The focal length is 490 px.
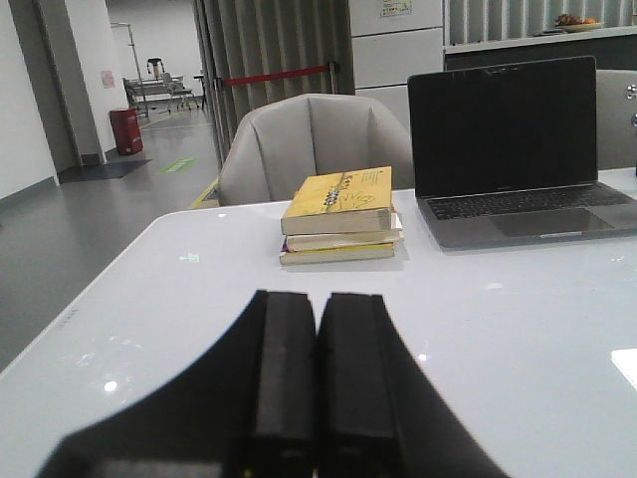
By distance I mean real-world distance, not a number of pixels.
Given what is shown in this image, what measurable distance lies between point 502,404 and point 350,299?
12.45 inches

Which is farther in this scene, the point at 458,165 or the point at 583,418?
the point at 458,165

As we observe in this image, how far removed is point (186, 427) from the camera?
0.07m

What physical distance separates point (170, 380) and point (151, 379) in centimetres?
41.4

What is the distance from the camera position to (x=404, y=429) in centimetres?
7.2

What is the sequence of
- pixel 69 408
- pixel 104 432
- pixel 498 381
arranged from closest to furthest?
pixel 104 432
pixel 498 381
pixel 69 408

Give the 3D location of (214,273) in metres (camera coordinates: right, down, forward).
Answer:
(-0.142, 0.077, 0.663)

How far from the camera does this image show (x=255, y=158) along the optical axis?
3.773ft

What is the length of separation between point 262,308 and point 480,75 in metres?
0.78

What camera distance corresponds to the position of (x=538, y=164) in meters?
0.82

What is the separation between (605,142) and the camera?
3.489 ft

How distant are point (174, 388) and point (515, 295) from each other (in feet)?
1.65

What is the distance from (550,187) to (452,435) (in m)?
0.83

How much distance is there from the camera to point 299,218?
0.65 metres

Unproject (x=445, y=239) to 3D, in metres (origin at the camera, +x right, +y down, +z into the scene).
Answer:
(0.169, 0.030, 0.657)

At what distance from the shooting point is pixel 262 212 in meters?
0.89

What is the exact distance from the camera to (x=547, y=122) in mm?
807

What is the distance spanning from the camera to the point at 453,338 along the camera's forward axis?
1.514 ft

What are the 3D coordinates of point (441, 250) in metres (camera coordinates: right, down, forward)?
(0.162, 0.045, 0.649)

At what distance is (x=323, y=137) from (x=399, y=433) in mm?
1161

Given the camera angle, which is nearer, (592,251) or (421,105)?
(592,251)

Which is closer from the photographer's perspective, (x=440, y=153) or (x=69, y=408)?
(x=69, y=408)

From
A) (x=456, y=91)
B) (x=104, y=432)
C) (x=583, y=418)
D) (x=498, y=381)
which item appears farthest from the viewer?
(x=456, y=91)
